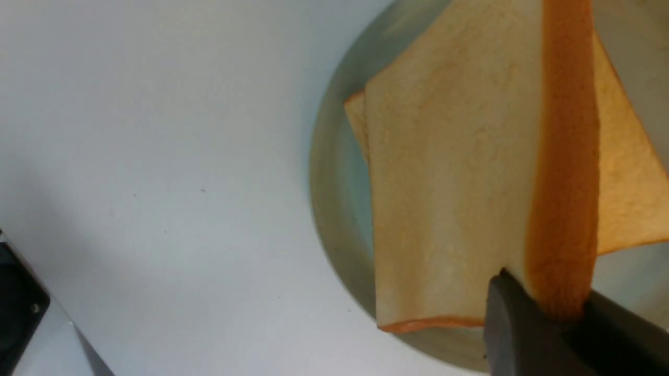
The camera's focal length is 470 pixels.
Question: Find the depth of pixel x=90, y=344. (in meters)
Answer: about 0.350 m

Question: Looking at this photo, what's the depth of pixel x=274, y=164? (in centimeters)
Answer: about 28.8 cm

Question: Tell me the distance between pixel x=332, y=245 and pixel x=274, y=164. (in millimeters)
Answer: about 69 mm

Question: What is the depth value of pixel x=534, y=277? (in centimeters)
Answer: about 9.1 cm

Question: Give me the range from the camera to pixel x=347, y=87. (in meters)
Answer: about 0.256 m

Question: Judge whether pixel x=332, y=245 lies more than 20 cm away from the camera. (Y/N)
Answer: Y

